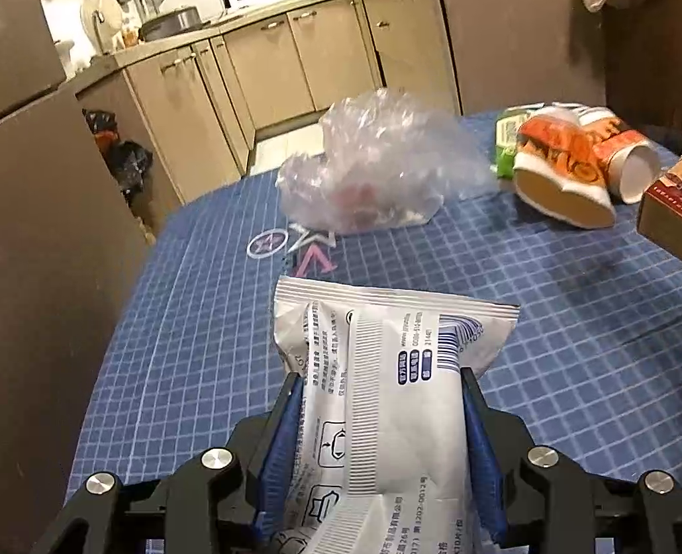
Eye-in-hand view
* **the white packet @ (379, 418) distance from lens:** 0.101 metres
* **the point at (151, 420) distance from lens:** 0.243 metres
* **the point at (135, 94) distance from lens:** 0.869 metres
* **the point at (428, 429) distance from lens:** 0.093 metres
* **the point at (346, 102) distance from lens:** 0.278 metres
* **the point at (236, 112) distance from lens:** 1.965 metres
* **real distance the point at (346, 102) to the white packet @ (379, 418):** 0.241 metres
